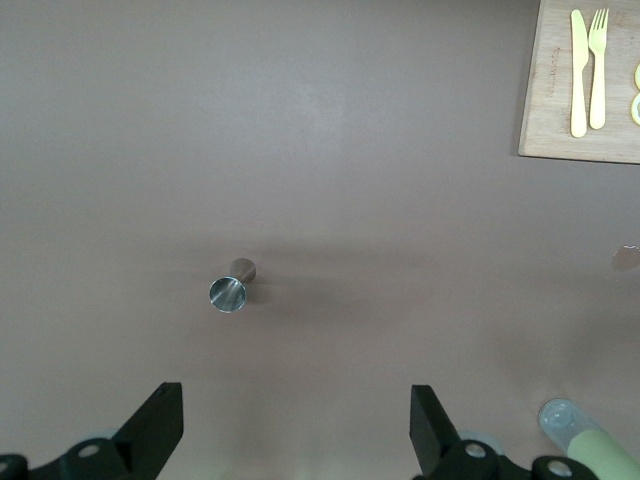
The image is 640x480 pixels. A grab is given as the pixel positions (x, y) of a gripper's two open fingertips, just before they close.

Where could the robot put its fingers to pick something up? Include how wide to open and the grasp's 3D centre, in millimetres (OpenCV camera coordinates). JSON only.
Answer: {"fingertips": [[208, 276], [252, 301]], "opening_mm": 68, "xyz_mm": [-125, 61, 526]}

